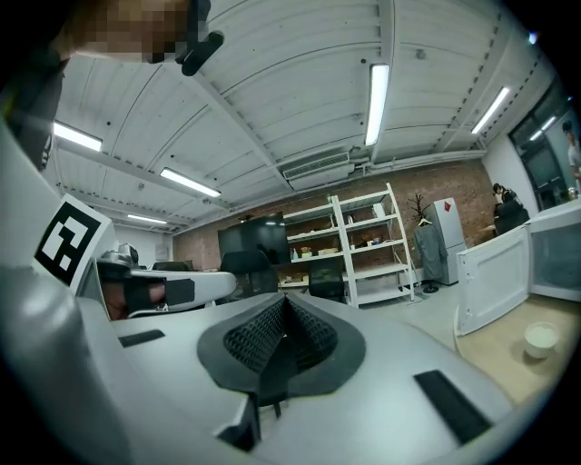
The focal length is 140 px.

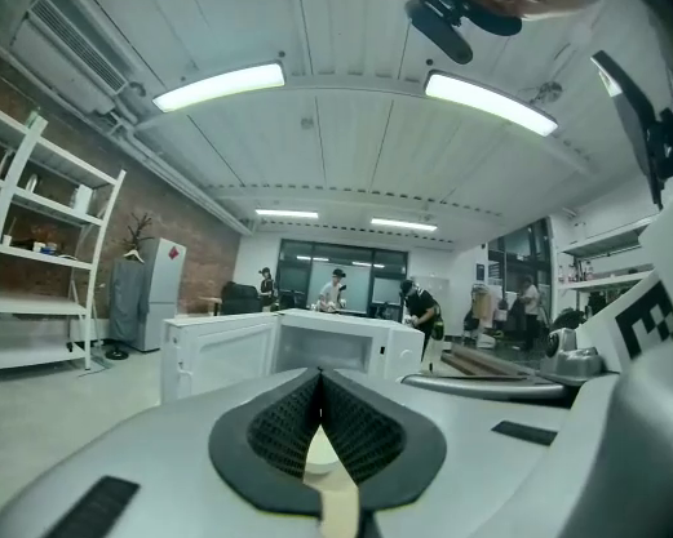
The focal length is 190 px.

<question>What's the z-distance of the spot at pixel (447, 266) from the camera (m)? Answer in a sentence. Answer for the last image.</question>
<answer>Relative to the camera, the spot at pixel (447, 266) sits at a depth of 4.73 meters.</answer>
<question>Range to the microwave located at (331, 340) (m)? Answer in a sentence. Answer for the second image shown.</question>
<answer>By my estimate, the microwave located at (331, 340) is 0.81 meters from the camera.</answer>
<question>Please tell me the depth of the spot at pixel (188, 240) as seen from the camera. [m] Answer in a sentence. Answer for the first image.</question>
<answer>Looking through the camera, the spot at pixel (188, 240) is about 4.65 meters away.</answer>
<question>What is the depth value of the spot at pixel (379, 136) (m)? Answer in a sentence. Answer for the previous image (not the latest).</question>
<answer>The distance between the lens and the spot at pixel (379, 136) is 1.78 meters.</answer>
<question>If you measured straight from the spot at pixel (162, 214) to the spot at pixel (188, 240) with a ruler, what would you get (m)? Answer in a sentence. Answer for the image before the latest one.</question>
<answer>The segment joining the spot at pixel (162, 214) and the spot at pixel (188, 240) has a length of 1.42 meters.</answer>
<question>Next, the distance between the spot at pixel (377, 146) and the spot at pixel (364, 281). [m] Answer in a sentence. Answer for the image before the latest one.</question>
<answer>From the spot at pixel (377, 146) to the spot at pixel (364, 281) it is 2.56 meters.</answer>
